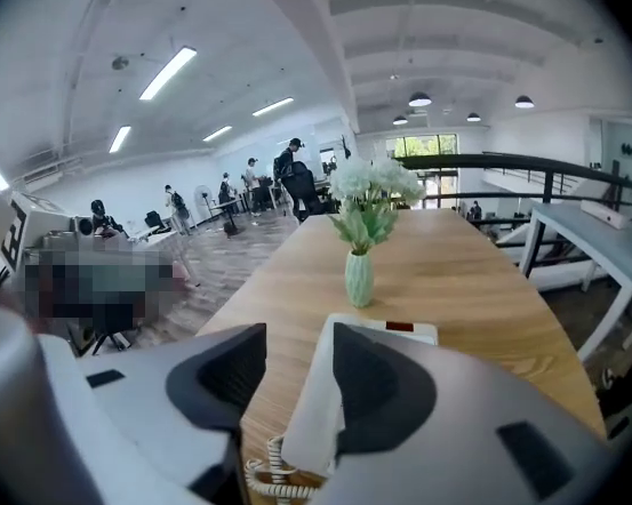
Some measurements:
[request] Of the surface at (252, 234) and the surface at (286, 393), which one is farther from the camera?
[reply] the surface at (252, 234)
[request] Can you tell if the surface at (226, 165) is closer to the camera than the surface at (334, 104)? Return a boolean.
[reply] false
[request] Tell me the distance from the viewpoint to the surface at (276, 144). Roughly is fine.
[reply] about 16 ft
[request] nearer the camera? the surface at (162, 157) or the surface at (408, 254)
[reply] the surface at (408, 254)
